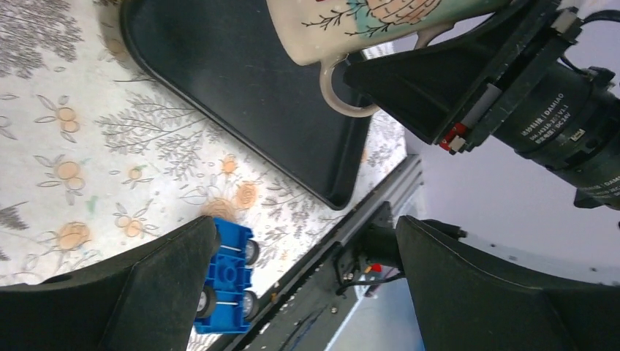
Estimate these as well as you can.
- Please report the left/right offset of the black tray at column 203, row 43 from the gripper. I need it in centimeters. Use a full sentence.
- The left/right gap between the gripper fingers and the black tray at column 203, row 43 measures 9.6 cm left.
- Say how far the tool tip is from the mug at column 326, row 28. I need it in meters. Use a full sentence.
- Right now, the mug at column 326, row 28 is 0.122 m from the gripper tips.
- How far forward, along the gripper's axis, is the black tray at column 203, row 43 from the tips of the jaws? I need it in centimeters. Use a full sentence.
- The fingertips would come level with the black tray at column 203, row 43 after a forward move of 19.4 cm.
